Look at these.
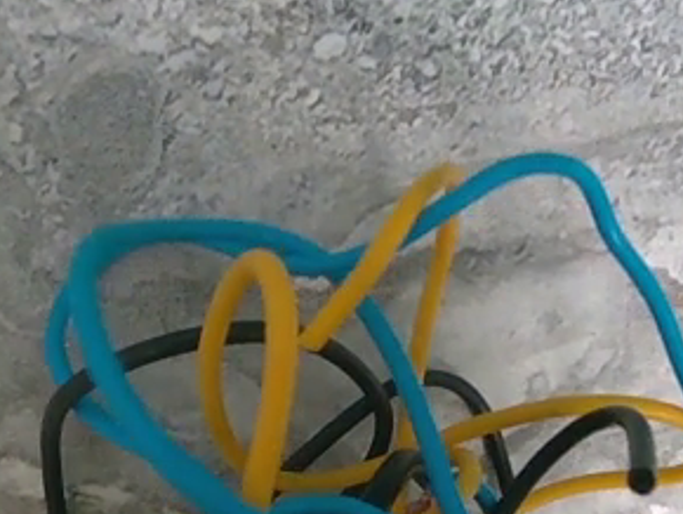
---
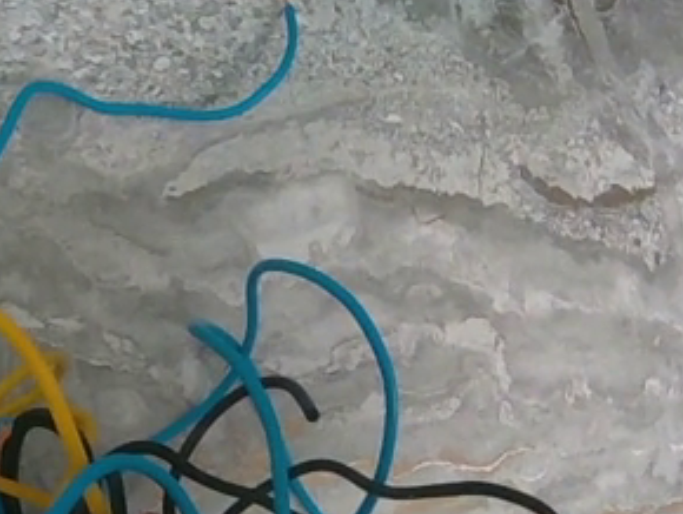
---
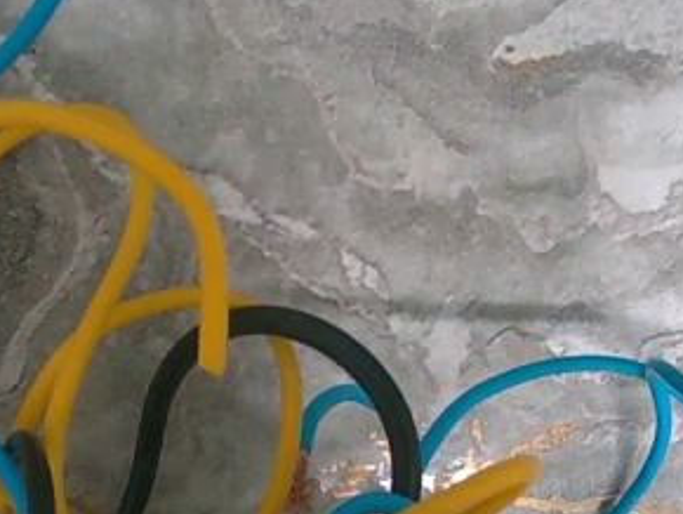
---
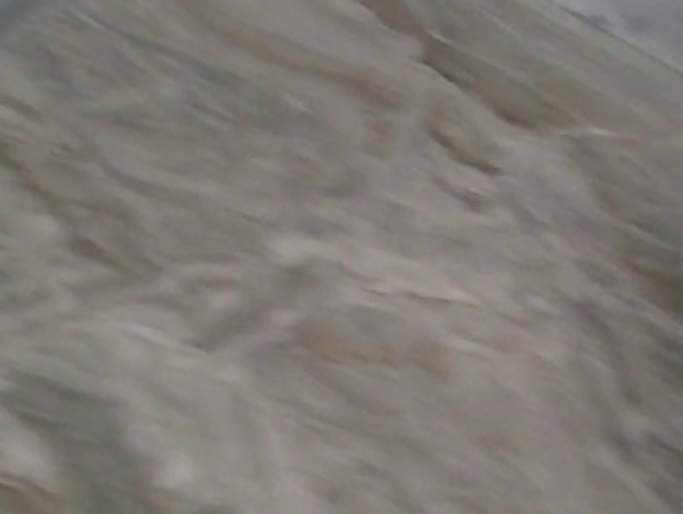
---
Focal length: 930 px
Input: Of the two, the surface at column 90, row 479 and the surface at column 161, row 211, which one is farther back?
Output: the surface at column 161, row 211
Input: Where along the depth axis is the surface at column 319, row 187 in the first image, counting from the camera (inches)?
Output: 3.8 in
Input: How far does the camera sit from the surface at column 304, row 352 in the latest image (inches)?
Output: 14.1 in
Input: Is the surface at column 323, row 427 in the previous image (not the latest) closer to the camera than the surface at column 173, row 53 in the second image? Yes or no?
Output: yes
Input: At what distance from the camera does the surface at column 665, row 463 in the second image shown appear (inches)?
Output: 8.2 in
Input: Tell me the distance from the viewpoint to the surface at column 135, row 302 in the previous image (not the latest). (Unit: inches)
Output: 3.7 in
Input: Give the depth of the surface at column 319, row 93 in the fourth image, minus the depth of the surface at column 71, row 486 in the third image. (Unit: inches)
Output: 13.3 in
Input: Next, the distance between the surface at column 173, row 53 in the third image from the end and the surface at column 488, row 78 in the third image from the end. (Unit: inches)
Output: 2.8 in
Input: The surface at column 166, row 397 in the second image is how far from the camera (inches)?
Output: 6.2 in
